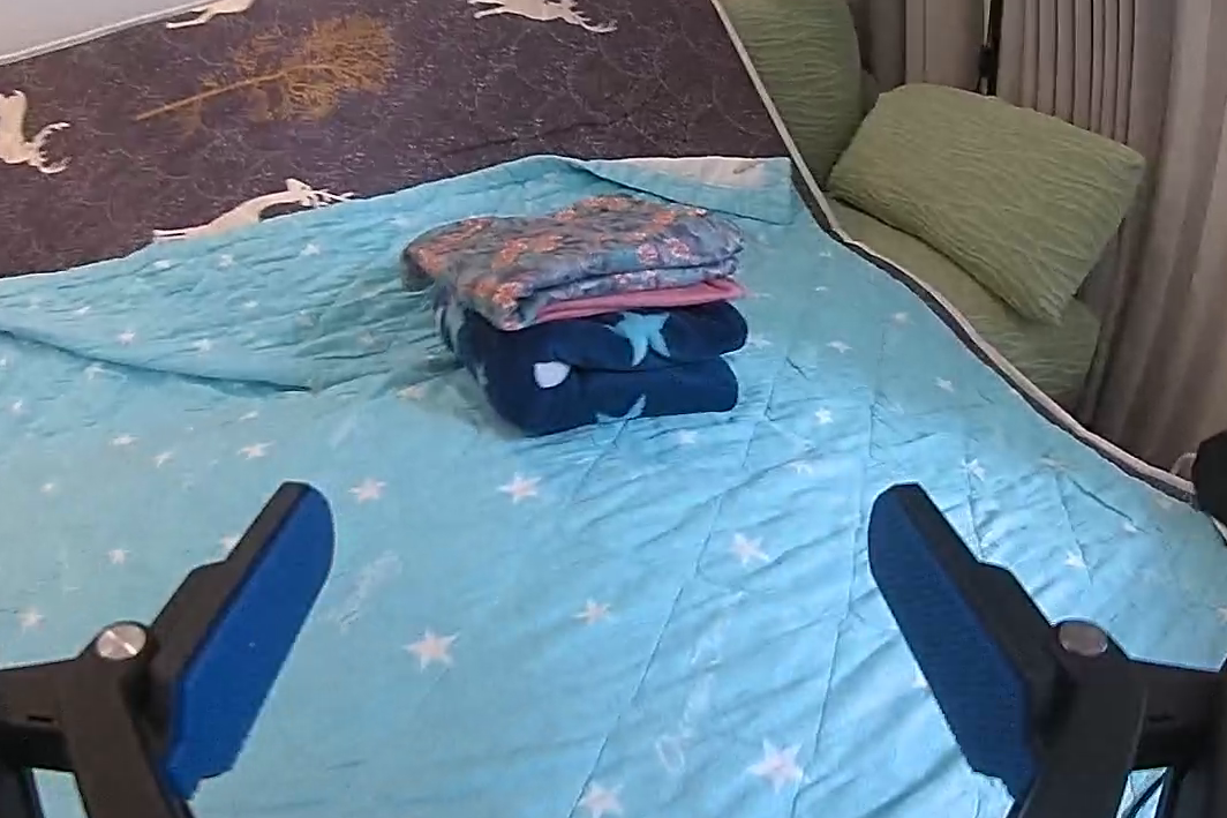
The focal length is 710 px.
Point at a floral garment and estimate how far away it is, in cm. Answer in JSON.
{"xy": [577, 260], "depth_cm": 49.7}
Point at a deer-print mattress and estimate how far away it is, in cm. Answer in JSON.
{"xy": [352, 81], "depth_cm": 104.6}
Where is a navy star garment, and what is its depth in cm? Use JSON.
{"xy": [617, 375], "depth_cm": 52.5}
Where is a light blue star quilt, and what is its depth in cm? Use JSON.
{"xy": [629, 669], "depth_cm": 33.0}
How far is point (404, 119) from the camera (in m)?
1.029
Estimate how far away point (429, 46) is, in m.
1.095
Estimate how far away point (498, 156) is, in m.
1.027
